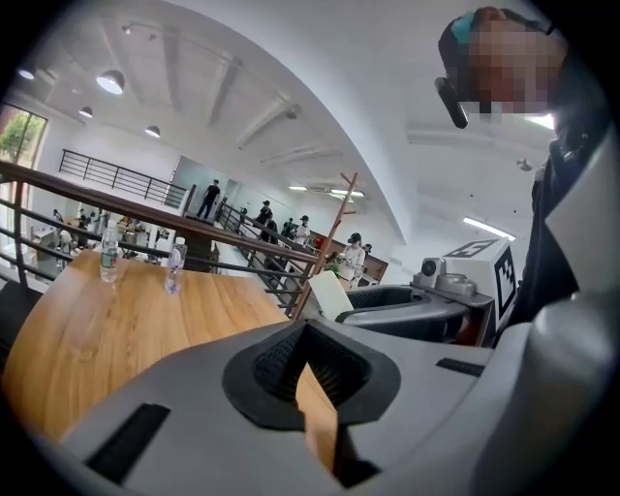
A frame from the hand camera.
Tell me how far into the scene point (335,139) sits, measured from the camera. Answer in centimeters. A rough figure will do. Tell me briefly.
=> The camera is separated from point (335,139) by 114 centimeters.
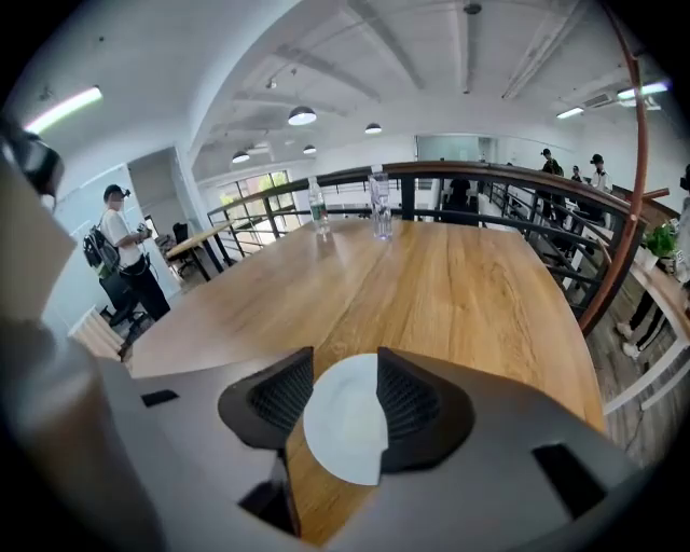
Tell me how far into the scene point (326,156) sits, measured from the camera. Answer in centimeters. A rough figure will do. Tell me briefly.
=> The camera is separated from point (326,156) by 556 centimeters.
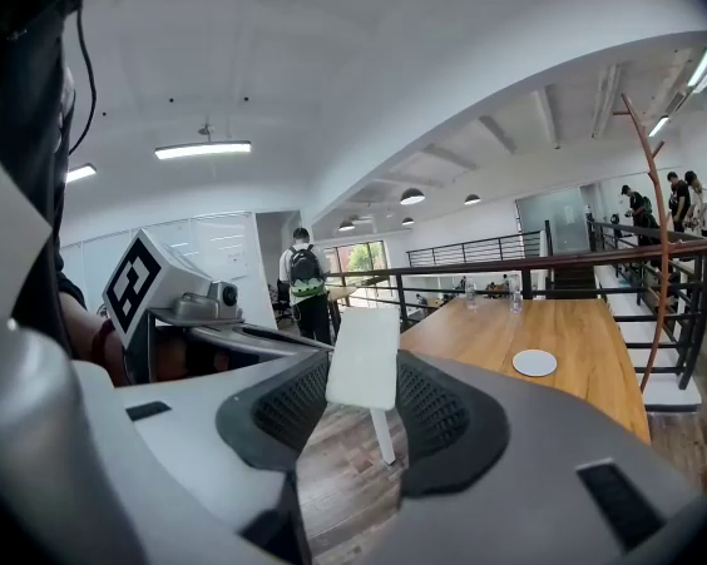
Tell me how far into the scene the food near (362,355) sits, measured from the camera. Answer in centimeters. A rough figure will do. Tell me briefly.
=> The camera is separated from the food near (362,355) by 10 centimeters.
